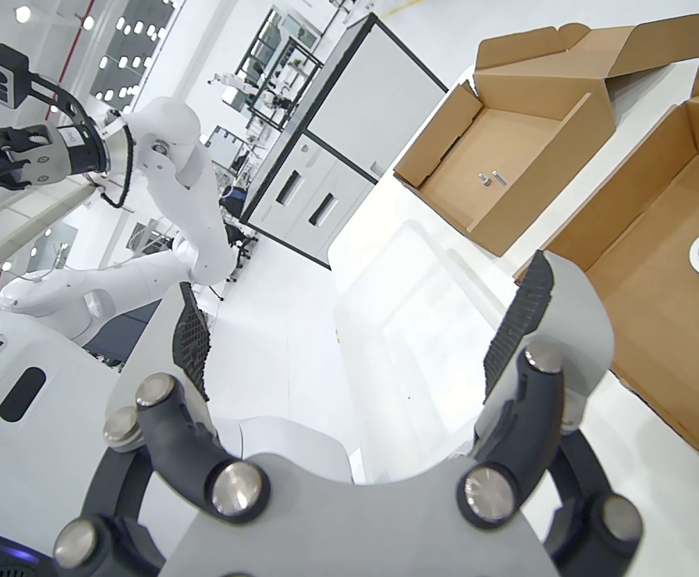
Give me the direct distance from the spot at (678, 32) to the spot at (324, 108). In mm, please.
867 mm
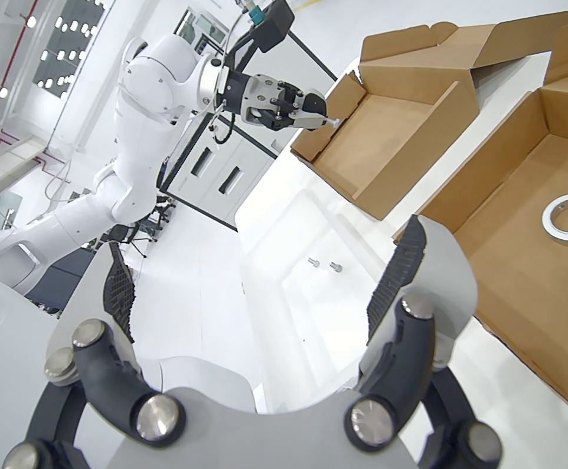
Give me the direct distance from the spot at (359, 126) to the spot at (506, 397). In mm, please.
527 mm
